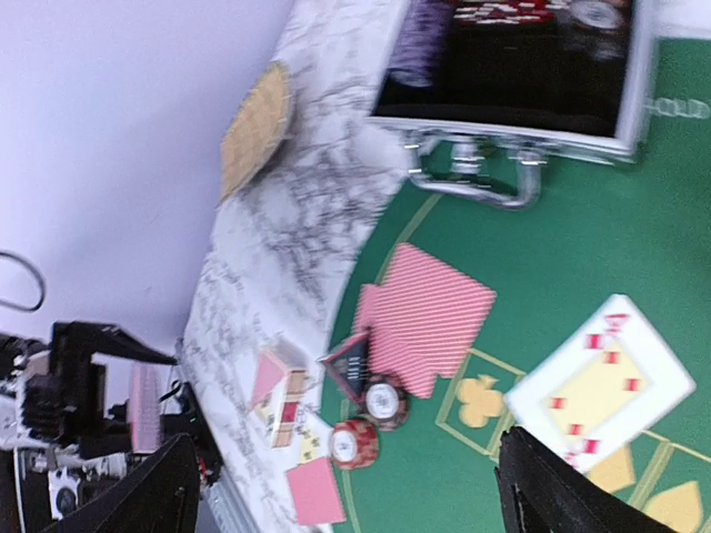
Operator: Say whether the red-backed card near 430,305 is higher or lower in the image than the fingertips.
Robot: higher
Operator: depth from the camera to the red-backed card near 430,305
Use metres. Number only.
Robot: 0.256
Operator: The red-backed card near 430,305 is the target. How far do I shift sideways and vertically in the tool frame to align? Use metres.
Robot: right: 0.057 and down: 0.051
